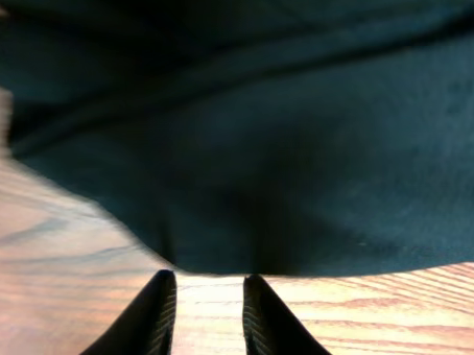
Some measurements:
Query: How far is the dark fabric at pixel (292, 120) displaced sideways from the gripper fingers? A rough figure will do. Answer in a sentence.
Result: The left-right offset of the dark fabric at pixel (292, 120) with respect to the end effector is 1 in right.
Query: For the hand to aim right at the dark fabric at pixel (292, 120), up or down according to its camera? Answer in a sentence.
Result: The gripper, to aim squarely at the dark fabric at pixel (292, 120), must move in the image up.
